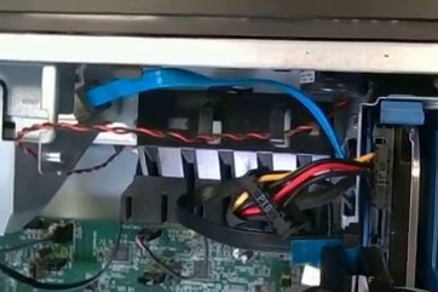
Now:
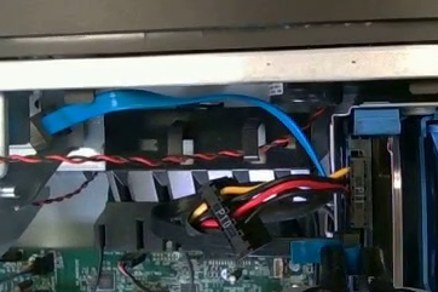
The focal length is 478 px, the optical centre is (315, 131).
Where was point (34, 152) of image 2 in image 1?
[77, 122]
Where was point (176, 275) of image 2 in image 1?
[189, 252]
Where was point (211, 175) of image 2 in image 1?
[236, 155]
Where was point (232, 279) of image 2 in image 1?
[244, 258]
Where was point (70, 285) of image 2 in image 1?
[87, 255]
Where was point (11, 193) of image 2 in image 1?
[57, 158]
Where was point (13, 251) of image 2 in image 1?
[37, 219]
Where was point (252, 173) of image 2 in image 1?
[275, 156]
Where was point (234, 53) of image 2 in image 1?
[276, 41]
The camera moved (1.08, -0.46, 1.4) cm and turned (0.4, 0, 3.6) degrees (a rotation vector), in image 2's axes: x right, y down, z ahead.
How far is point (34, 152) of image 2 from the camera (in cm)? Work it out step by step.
Same point in image 1: (77, 122)
Lens distortion: small
Corrected for the turn = (77, 122) rotated by (-0.4, 0, -3.6) degrees = (77, 140)
Shift in x = 77 - 34 = 43 px
Pixels from centre = 77 - 315 = -238 px
Depth = (focal length × move right - pixels from centre × move ahead) / shift = (478 × 1.08 - (-238) × 1.4) / 43 = (516.24 - (-333.2)) / 43 = 849.44 / 43 = 19.8 cm
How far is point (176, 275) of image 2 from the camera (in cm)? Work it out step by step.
Same point in image 1: (189, 252)
Lens distortion: small
Corrected for the turn = (189, 252) rotated by (-0.4, 0, -3.6) degrees = (197, 263)
Shift in x = 197 - 176 = 21 px
Pixels from centre = 197 - 315 = -118 px
Depth = (focal length × move right - pixels from centre × move ahead) / shift = (478 × 1.08 - (-118) × 1.4) / 21 = (516.24 - (-165.2)) / 21 = 681.44 / 21 = 32.4 cm
